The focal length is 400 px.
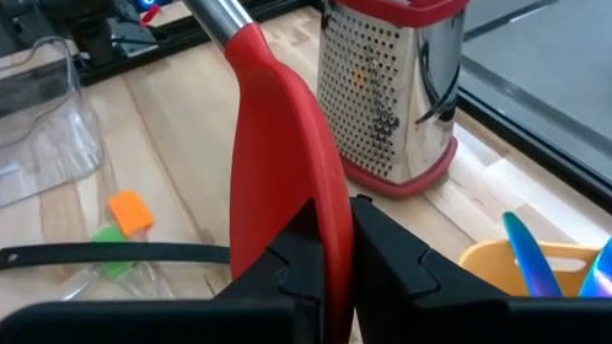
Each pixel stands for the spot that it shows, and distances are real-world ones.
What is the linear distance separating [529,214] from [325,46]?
261 millimetres

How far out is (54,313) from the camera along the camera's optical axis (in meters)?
0.04

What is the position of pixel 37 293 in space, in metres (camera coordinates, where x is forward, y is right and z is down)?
(0.382, -0.255, 0.115)

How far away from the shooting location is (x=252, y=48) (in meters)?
0.12

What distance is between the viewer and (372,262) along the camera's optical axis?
76mm

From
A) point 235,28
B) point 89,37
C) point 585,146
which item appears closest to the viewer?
point 235,28

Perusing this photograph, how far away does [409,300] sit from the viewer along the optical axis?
0.06 meters

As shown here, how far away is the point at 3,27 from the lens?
2.30m

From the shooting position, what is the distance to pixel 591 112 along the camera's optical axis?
182.0 cm

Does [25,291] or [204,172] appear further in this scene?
[204,172]

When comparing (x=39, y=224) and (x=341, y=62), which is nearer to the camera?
(x=341, y=62)

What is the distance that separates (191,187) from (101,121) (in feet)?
0.64

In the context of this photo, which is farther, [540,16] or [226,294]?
[540,16]

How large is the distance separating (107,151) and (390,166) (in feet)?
1.16

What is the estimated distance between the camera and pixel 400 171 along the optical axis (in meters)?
0.40

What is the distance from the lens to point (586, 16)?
7.555 feet

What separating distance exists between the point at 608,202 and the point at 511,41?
216.4 centimetres

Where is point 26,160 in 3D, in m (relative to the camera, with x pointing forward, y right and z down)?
(0.501, -0.353, -0.015)

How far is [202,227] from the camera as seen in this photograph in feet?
1.37

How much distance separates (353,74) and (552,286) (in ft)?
0.73

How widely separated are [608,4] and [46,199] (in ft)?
10.03

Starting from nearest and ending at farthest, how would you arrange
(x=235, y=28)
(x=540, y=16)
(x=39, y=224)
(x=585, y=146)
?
(x=235, y=28), (x=39, y=224), (x=585, y=146), (x=540, y=16)

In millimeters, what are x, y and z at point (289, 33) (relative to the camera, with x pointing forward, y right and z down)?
(661, -28, -232)
